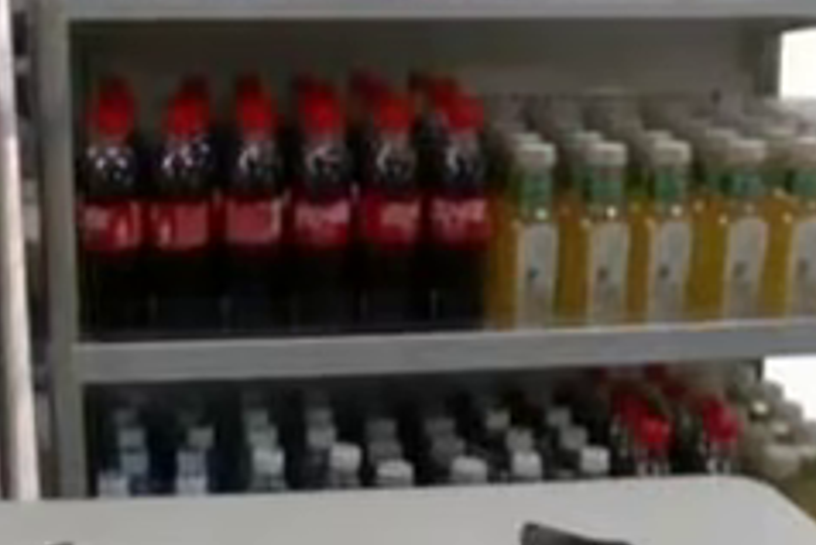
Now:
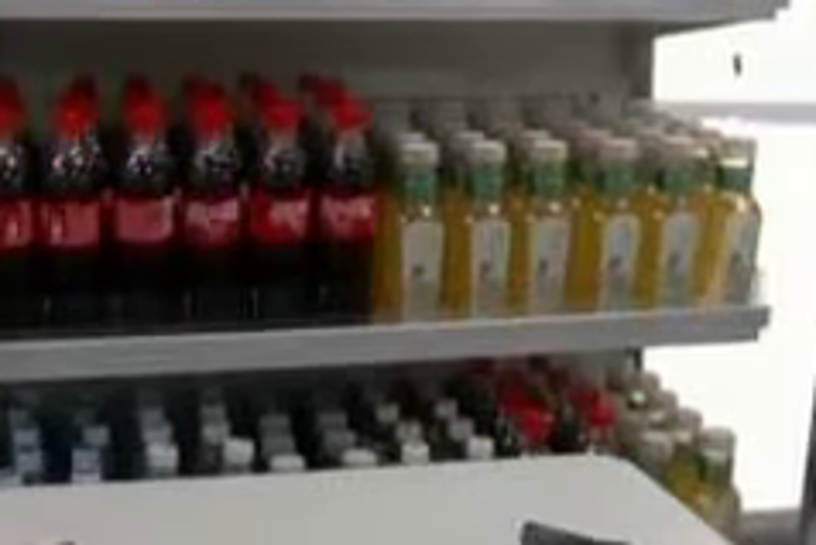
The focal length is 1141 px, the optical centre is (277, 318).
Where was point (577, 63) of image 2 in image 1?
[701, 60]
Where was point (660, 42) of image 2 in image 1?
[789, 38]
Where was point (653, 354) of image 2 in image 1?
[776, 364]
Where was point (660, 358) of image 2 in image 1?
[784, 368]
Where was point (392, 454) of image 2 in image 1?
[502, 463]
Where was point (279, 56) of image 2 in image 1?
[393, 55]
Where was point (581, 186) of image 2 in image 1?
[704, 189]
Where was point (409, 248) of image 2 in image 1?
[524, 252]
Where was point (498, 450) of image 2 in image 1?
[614, 461]
